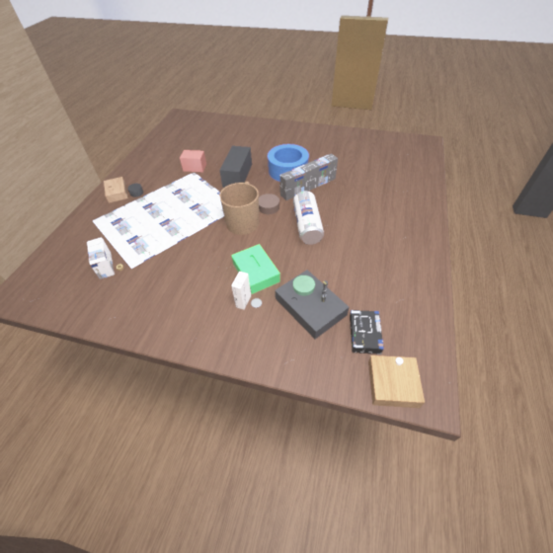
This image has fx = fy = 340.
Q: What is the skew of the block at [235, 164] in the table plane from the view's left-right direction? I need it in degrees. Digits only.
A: 79
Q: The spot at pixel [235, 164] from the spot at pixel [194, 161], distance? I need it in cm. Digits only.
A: 13.4
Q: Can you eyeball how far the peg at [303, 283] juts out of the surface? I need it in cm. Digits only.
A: 1.0
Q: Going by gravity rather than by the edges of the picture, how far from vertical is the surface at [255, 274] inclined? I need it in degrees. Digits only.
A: 90
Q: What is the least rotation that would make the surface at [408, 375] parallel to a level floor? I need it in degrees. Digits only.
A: 0
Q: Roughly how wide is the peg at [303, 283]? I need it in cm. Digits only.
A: 4.1
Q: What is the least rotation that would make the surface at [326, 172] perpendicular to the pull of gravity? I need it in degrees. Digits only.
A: 90
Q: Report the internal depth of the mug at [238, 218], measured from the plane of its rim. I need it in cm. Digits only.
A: 8.1
